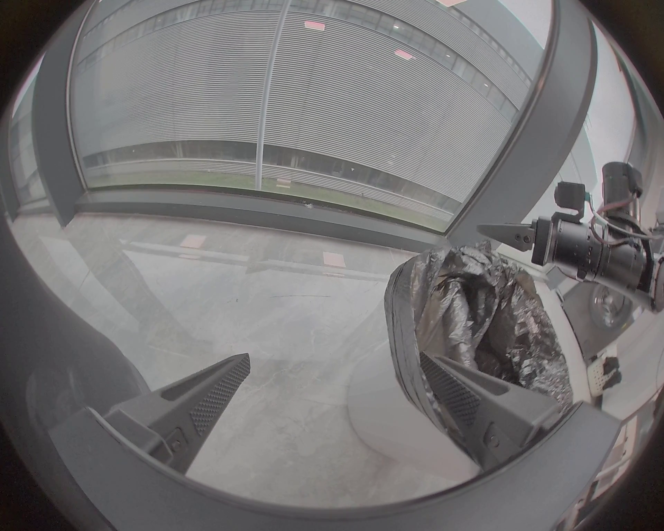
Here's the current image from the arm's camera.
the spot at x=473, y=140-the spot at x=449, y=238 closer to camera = the spot at x=473, y=140
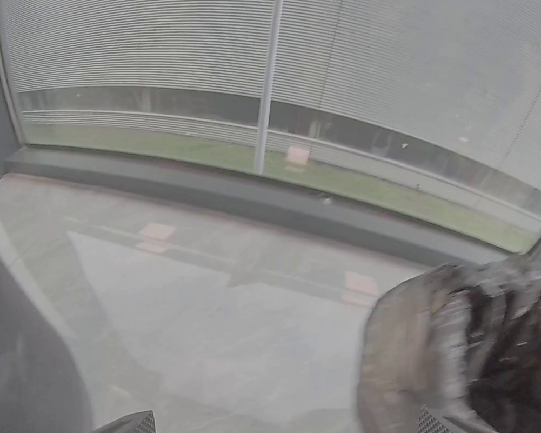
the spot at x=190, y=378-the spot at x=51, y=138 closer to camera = the spot at x=190, y=378
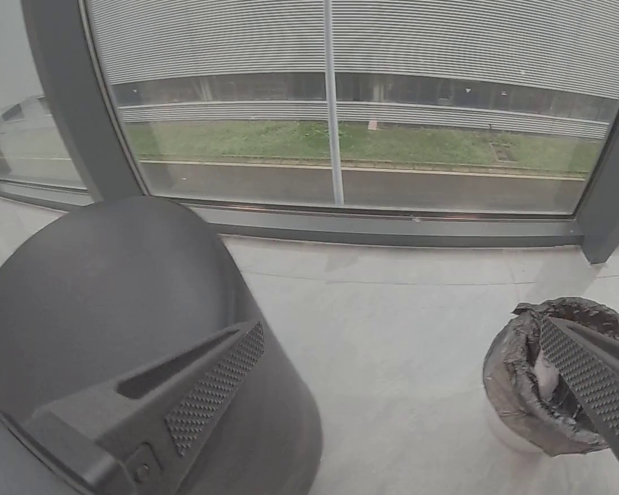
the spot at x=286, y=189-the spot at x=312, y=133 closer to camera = the spot at x=312, y=133
